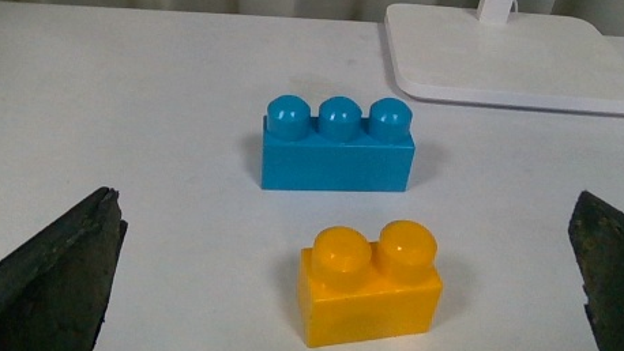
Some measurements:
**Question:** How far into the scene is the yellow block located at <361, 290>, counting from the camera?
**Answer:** ~24.7 centimetres.

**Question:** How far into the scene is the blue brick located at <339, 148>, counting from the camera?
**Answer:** ~33.7 centimetres.

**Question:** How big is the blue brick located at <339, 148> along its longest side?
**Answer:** ~9.4 centimetres.

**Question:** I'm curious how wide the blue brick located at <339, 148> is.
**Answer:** ~6.1 centimetres.

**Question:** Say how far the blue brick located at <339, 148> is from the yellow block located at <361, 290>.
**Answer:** ~10.8 centimetres.

